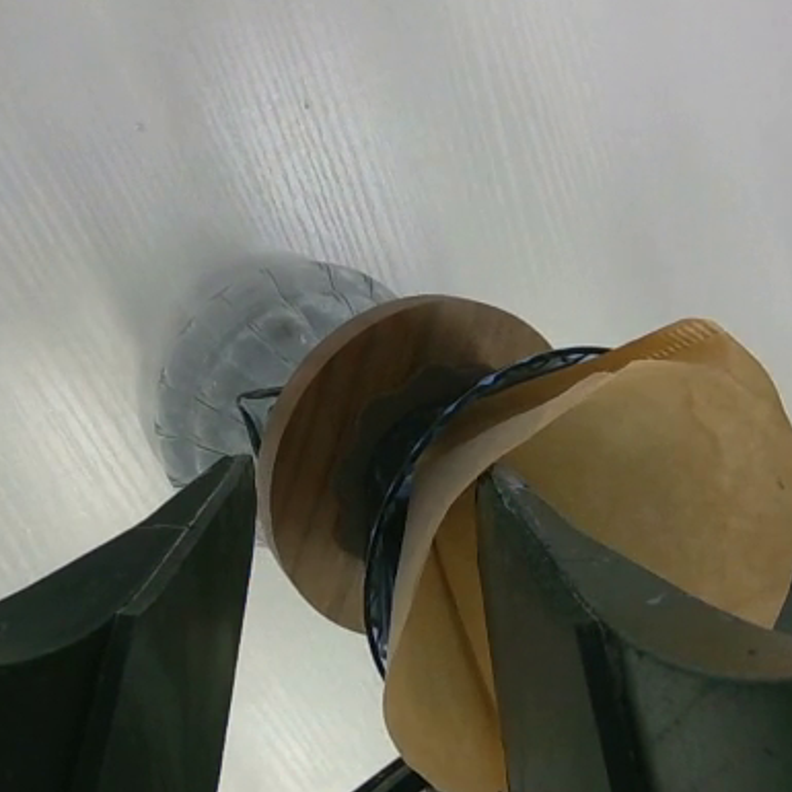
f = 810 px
The gripper must shift which way to line up with the light tan-brown paper coffee filter at (659, 443), left or right?
right
If the end effector travels 0.03 metres straight along where it's pointed, does it stop short of the light tan-brown paper coffee filter at (659, 443)?
nope
